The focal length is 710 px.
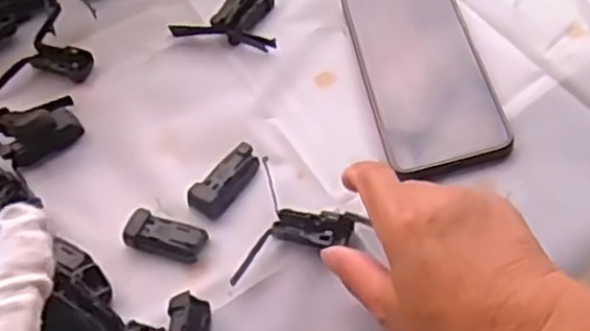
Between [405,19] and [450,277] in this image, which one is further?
[405,19]

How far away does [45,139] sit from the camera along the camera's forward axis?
483 mm

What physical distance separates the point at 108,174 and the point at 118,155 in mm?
14

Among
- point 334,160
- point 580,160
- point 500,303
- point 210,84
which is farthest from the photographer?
point 210,84

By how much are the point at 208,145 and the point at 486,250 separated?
210 mm

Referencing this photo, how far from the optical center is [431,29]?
482 millimetres

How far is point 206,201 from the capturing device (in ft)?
1.412

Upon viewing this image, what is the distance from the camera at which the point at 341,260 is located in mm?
362

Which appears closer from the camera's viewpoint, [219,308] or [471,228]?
[471,228]

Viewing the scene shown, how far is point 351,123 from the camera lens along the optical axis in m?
0.454

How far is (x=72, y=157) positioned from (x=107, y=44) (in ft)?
0.304

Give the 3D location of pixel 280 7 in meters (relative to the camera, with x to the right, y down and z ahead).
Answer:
(-0.010, -0.115, 0.524)

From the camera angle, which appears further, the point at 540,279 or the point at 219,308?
the point at 219,308

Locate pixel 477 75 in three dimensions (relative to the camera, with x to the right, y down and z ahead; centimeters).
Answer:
(11.8, -5.8, 45.0)

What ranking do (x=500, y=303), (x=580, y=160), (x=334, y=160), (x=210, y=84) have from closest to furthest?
(x=500, y=303), (x=580, y=160), (x=334, y=160), (x=210, y=84)

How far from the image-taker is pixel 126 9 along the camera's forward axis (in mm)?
551

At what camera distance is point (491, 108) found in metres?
0.434

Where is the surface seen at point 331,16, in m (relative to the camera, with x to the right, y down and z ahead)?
(0.026, -0.107, 0.507)

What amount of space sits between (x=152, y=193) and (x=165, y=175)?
0.043 feet

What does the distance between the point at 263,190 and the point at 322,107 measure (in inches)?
2.75

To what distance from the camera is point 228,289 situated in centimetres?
40.6

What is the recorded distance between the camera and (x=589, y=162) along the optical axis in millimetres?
398

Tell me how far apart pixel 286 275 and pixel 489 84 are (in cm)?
17.7
